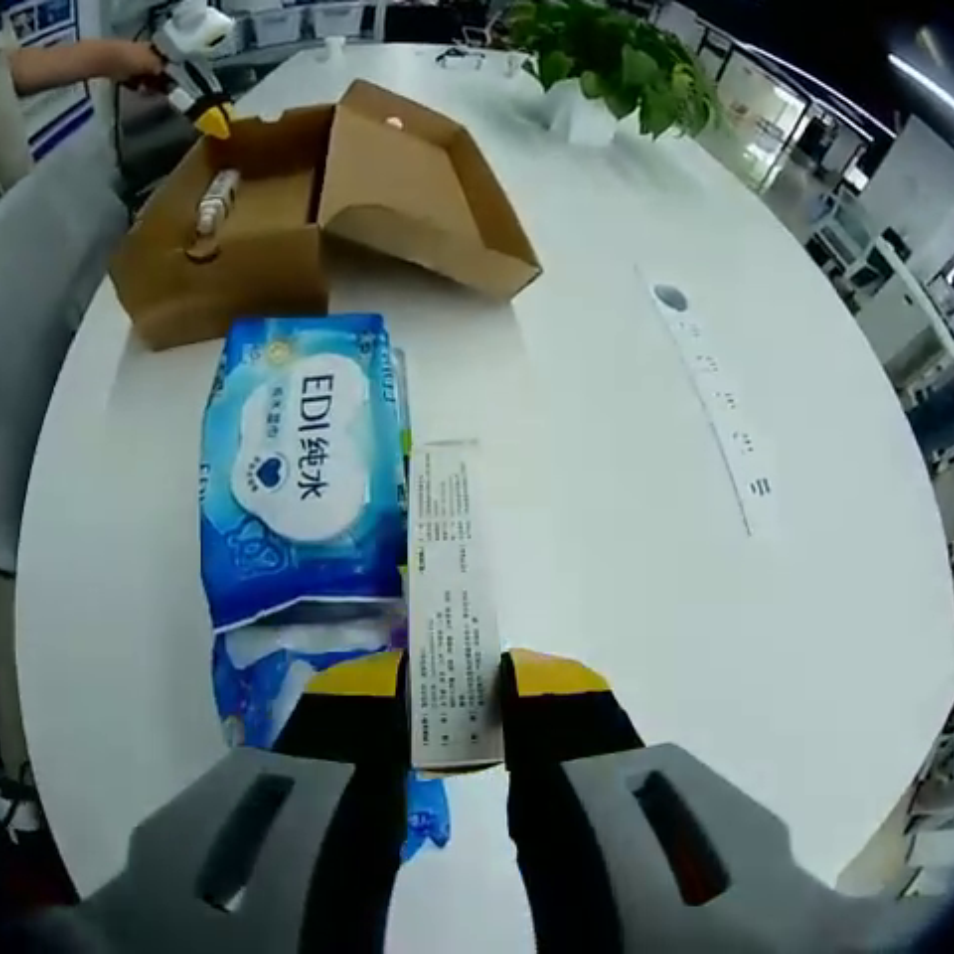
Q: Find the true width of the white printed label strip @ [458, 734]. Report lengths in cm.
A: 2.5 cm
